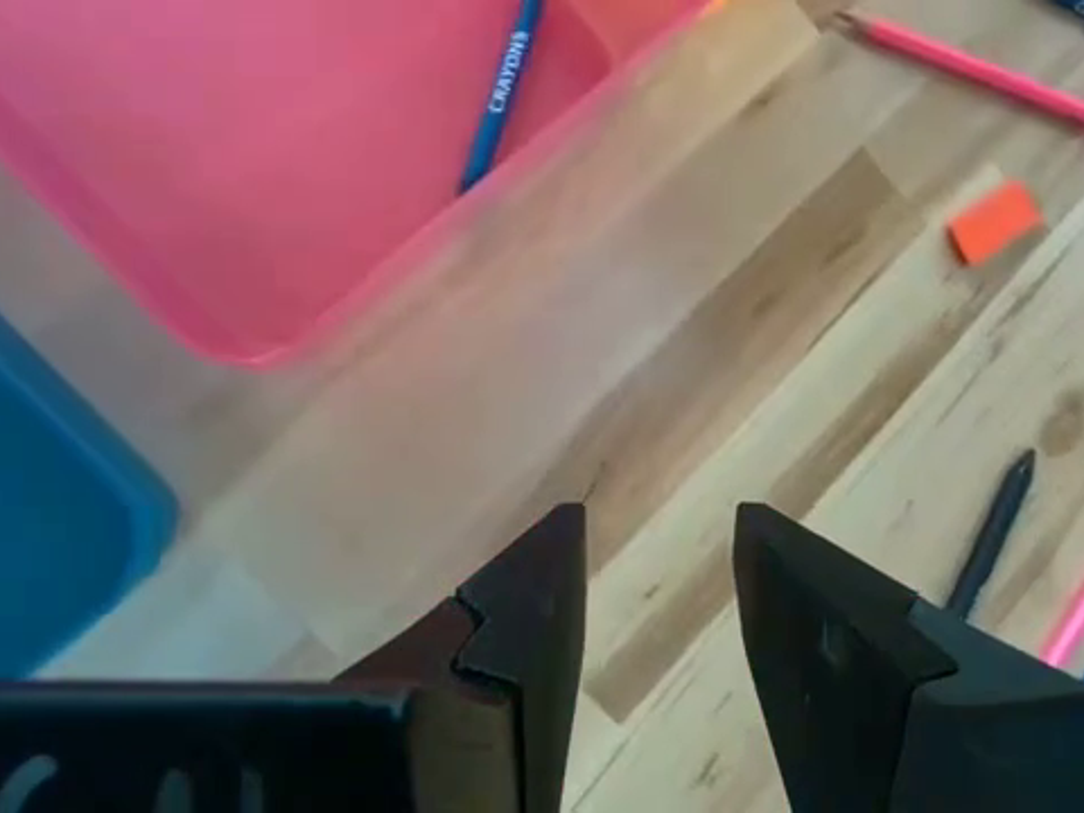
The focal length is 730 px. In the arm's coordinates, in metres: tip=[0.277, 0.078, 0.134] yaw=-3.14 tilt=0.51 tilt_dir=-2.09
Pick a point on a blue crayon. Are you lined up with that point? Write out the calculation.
Blue crayon: at (502, 89)
Where the gripper would land: (520, 508)
Offset right in the picture ≈ -0.010 m
Offset up in the picture ≈ 0.143 m
Picture right, in the arm's axes = (cos(yaw), sin(yaw)) = (cos(-3.14), sin(-3.14)) = (-1.000, -0.002)
Picture up, in the arm's axes = (-sin(yaw), cos(yaw)) = (0.002, -1.000)
Move = offset right × picture right + offset up × picture up = -0.010 × (-1.000, -0.002) + 0.143 × (0.002, -1.000) = (0.010, -0.143) m
Goal = tip + move = (0.277, 0.078) + (0.010, -0.143) = (0.287, -0.065) m
Distance to move = √(0.010² + (-0.143)²) = 0.143 m
Lined up (within 0.02 m)? 0.143 ≥ 0.02, so no
